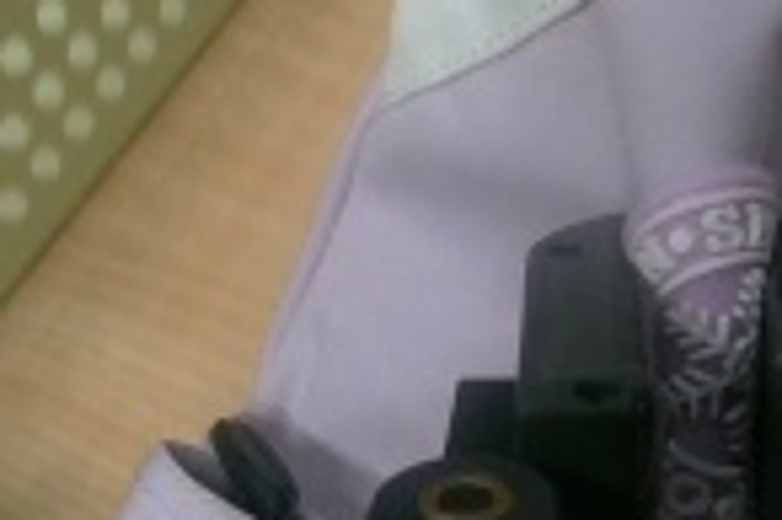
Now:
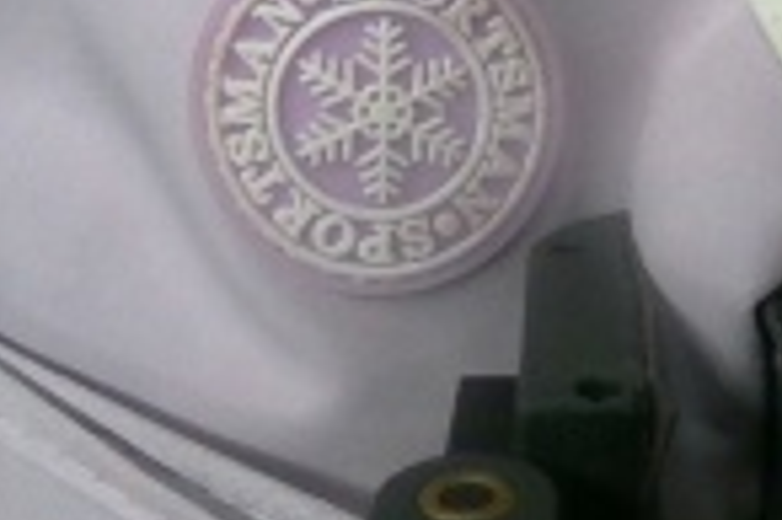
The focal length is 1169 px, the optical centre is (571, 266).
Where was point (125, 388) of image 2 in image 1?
out of view
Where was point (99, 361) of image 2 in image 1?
out of view
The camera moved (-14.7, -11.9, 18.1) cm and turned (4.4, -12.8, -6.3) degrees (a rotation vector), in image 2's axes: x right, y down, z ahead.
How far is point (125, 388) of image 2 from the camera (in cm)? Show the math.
In image 1: out of view, so can't triangulate
Depth ≈ 11.1 cm
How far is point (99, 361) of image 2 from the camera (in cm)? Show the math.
In image 1: out of view, so can't triangulate
Depth ≈ 11.1 cm
